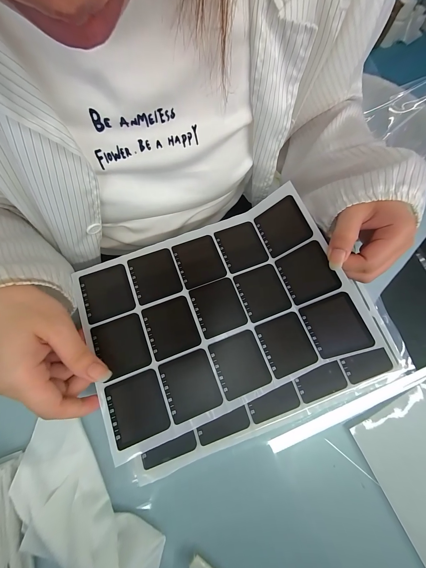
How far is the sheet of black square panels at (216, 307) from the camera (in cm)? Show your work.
Edge pixels: (96, 393), (355, 284)
Physical size ≈ 28.4 cm
Apparent size = sqrt((355 - 96)^2 + (393 - 284)^2) = 281 px
Focal length ≈ 210 px
Distance = focal length * physical size / apparent size = 210 * 28.4 / 281 = 21.2 cm
